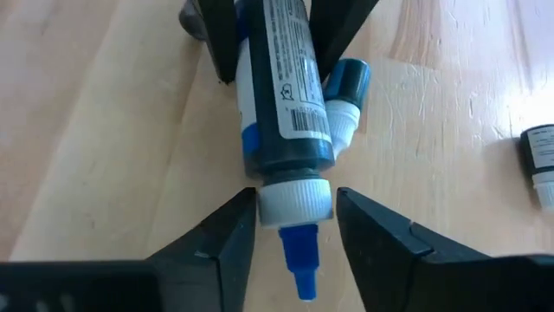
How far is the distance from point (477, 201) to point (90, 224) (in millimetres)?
170

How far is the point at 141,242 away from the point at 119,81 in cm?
7.1

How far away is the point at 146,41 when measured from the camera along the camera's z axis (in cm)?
13.4

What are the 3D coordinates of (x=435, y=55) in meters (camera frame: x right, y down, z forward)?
(0.091, -0.056, 0.158)

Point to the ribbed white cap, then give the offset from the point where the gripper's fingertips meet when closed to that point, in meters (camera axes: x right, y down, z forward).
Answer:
[294,198], offset (-0.004, -0.004, -0.019)

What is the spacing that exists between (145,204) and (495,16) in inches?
8.91

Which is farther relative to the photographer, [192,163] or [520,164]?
[520,164]

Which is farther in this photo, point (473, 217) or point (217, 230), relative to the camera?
point (473, 217)

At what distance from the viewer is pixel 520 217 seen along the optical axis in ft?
0.44

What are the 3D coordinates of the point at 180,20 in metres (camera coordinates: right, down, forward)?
(-0.044, -0.062, 0.130)

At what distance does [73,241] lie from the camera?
104 millimetres

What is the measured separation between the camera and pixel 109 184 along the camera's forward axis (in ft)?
0.37

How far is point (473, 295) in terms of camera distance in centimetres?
4.7

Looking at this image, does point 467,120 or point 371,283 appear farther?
point 467,120

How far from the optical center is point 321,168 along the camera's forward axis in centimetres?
9.9

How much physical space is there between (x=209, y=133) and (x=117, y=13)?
7.7 cm

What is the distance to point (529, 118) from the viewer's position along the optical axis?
6.08 inches

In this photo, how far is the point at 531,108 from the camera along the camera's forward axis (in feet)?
0.51
